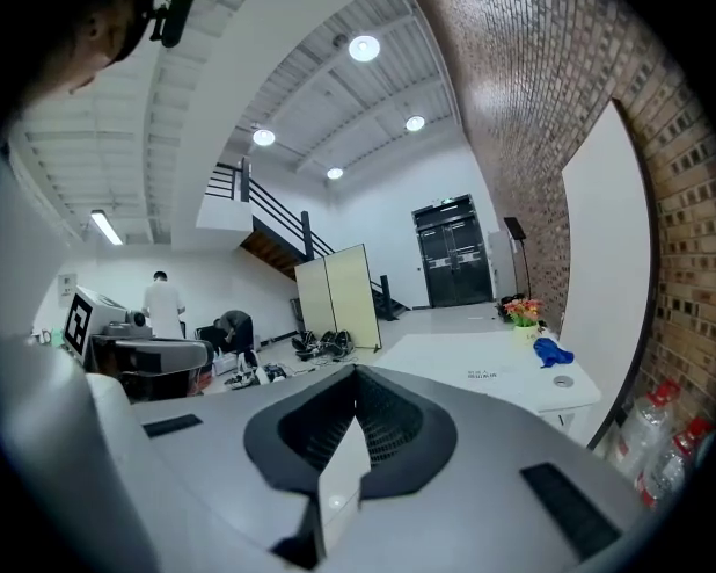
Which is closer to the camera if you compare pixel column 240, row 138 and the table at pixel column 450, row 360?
The table at pixel column 450, row 360.
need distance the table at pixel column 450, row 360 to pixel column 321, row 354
Around 2.7 metres.
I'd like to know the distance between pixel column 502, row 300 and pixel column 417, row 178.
Around 4.5 metres.
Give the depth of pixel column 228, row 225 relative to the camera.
Around 2.6 metres.
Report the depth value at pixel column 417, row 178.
Around 5.1 metres.
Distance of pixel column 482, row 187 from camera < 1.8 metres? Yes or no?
No.
